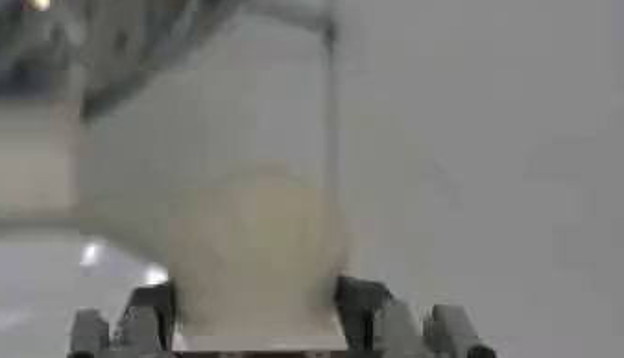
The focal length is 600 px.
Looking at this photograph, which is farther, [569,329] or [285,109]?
[569,329]

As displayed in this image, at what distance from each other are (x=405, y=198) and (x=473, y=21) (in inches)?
8.73

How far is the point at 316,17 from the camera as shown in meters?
0.551

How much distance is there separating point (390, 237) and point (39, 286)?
31.7cm

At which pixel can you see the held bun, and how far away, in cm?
(250, 244), 20.1 cm

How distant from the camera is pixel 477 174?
64.7 centimetres

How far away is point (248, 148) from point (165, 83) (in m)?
0.086

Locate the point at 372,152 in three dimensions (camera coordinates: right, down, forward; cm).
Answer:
(5.4, -2.5, 57.0)

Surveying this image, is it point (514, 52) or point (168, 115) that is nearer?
point (168, 115)

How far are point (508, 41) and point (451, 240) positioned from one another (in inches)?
9.50

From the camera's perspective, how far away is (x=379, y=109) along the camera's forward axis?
58.0 centimetres

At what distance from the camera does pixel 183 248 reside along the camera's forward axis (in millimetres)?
204

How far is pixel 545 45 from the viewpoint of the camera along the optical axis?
0.728 meters

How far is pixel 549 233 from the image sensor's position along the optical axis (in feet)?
2.307

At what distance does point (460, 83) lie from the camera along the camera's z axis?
0.649 metres

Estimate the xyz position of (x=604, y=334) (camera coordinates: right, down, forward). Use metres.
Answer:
(0.327, 0.175, 0.733)

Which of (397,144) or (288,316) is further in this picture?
(397,144)

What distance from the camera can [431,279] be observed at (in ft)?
1.953
